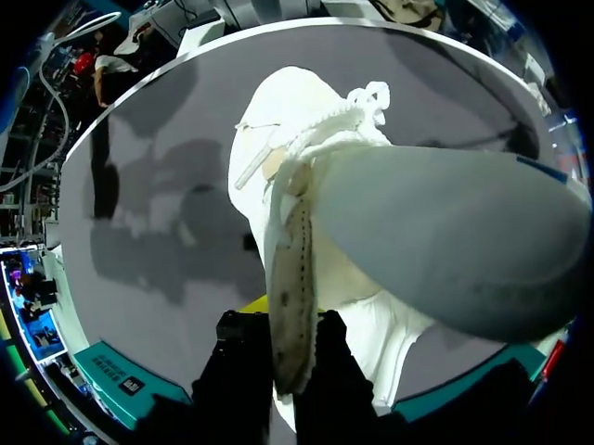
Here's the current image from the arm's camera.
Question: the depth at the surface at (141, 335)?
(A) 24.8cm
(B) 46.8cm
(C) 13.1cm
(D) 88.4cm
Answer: A

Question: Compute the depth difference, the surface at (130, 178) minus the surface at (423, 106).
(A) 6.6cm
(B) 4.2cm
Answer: A

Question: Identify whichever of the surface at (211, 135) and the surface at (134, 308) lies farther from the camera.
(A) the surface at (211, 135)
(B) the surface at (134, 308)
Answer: B

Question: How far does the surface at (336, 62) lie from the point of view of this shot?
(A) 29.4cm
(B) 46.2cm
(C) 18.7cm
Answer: C

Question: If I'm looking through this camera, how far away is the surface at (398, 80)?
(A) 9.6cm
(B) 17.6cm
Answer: B

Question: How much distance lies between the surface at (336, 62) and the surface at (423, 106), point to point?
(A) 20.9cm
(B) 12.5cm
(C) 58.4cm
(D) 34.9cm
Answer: B

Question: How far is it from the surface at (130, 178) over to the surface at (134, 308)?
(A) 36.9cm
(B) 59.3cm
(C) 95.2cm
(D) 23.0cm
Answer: D

